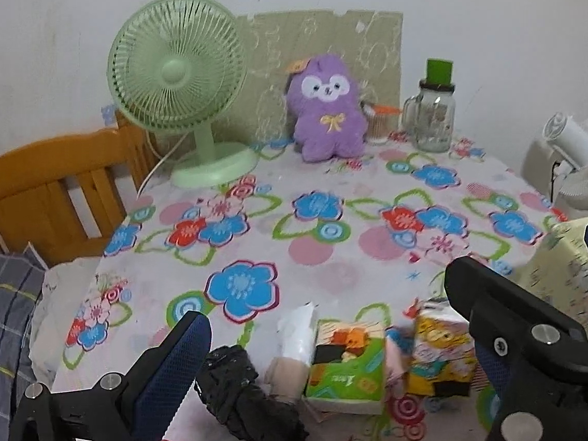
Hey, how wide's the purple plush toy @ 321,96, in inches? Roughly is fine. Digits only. 5
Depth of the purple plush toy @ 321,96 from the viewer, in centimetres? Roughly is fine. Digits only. 54
